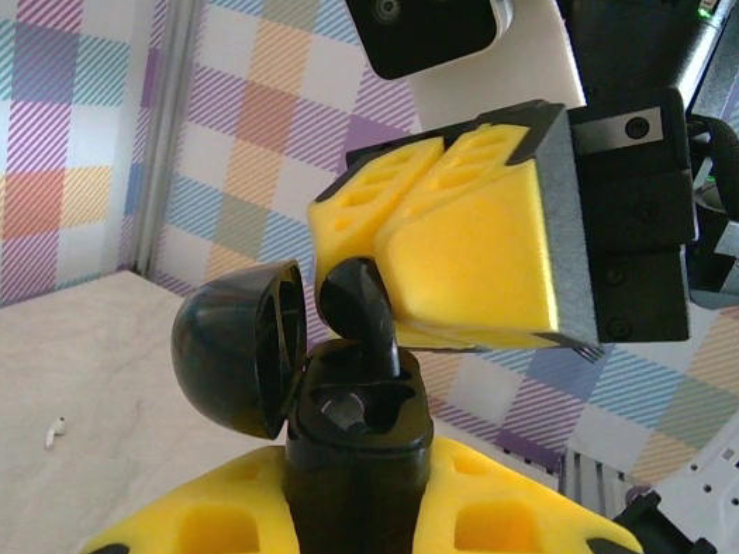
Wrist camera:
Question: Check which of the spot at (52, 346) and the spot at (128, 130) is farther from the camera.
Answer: the spot at (128, 130)

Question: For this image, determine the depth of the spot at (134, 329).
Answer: 72.7 cm

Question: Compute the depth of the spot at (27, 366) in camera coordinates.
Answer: 59.6 cm

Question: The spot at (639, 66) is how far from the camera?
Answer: 20.0 cm

